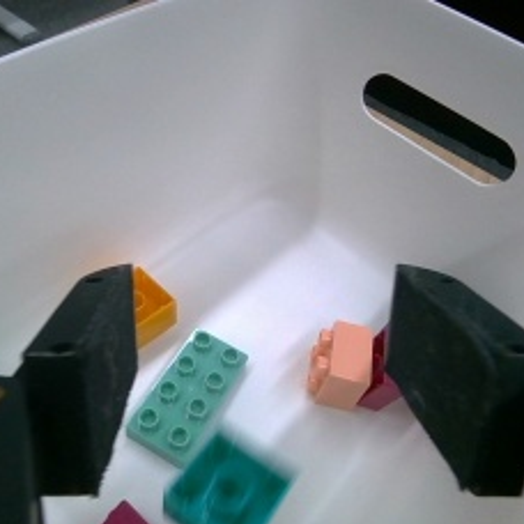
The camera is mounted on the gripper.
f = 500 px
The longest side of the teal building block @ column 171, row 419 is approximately 6.2 centimetres.
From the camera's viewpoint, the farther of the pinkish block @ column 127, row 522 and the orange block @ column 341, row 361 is the orange block.
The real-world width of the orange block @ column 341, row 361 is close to 2.7 centimetres.
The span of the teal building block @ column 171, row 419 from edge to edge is 2.9 centimetres.
